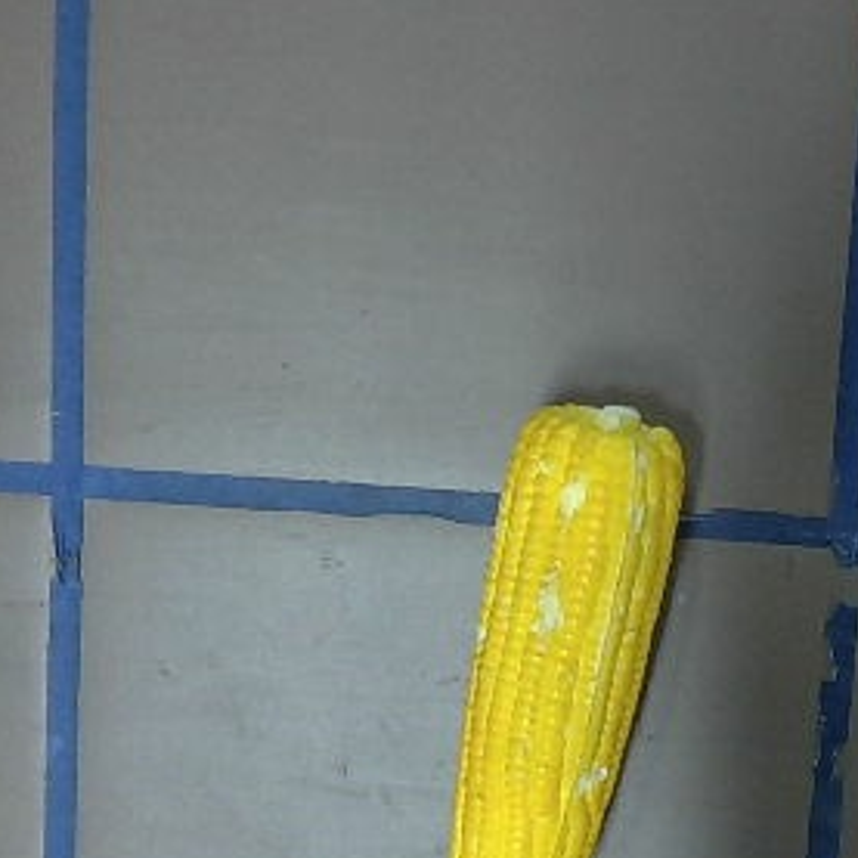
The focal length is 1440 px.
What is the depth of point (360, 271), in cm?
43.4
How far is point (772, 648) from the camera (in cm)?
44.8
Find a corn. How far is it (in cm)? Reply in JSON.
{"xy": [590, 503], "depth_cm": 39.3}
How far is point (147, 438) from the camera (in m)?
0.441
